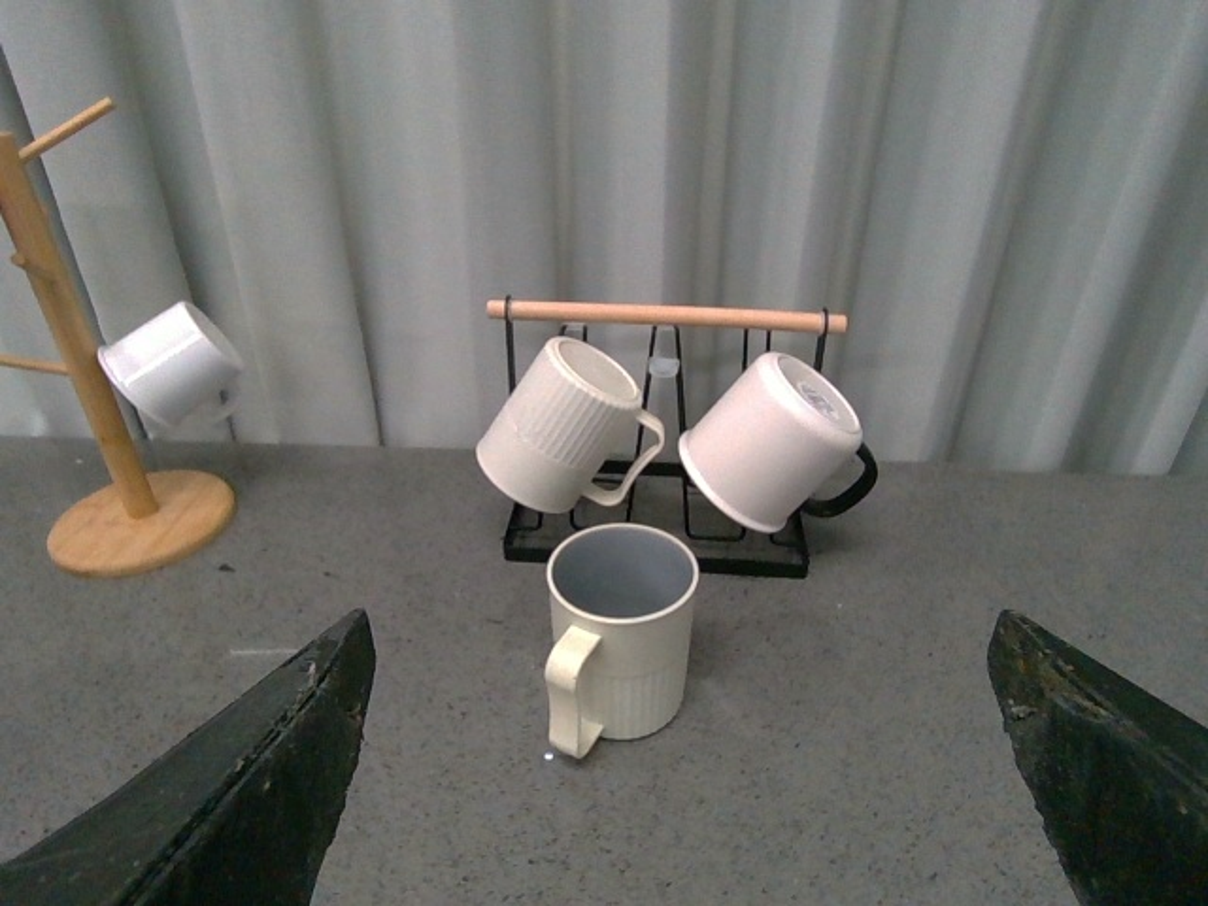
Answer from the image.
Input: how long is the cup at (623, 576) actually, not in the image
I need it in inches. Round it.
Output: It's 5 in long.
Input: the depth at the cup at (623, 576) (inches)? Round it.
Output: Roughly 18 in.
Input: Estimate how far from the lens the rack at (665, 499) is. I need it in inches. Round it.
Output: 25 in, roughly.
